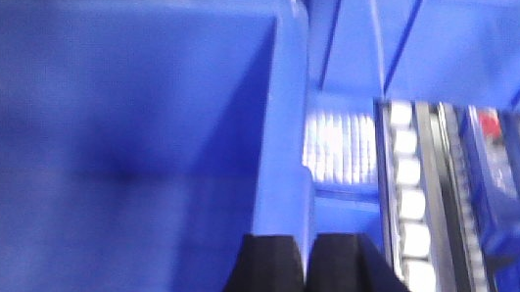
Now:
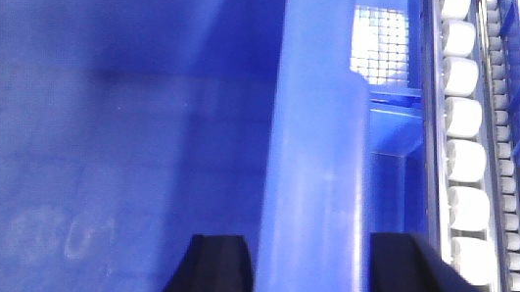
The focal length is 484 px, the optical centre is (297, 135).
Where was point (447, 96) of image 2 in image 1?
[397, 187]
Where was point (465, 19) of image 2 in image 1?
[410, 125]
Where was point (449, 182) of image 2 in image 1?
[402, 257]
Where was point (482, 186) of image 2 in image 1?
[429, 260]
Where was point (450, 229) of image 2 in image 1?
out of view
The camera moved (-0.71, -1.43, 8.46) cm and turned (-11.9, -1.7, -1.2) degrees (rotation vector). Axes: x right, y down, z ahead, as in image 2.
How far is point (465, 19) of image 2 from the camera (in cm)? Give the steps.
Match in image 1: (410, 125)
Lens distortion: small
Without the rotation = (410, 125) rotated by (11.9, 1.7, 1.2) degrees = (430, 25)
Parallax in x = 430 - 465 = -35 px
Pixels from centre = 430 - 297 = 133 px
Depth = (focal length * move right - pixels from centre * move ahead) / parallax = (484 * (-0.71) - 133 * 8.46) / (-35) = (-343.64 - 1125.18) / (-35) = -1468.82 / (-35) = 42.0 cm
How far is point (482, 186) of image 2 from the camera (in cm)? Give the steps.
Match in image 1: (429, 260)
Lens distortion: small
Without the rotation = (429, 260) rotated by (11.9, 1.7, 1.2) degrees = (439, 160)
Parallax in x = 439 - 482 = -43 px
Pixels from centre = 439 - 297 = 142 px
Depth = (focal length * move right - pixels from centre * move ahead) / parallax = (484 * (-0.71) - 142 * 8.46) / (-43) = (-343.64 - 1201.32) / (-43) = -1544.96 / (-43) = 35.9 cm
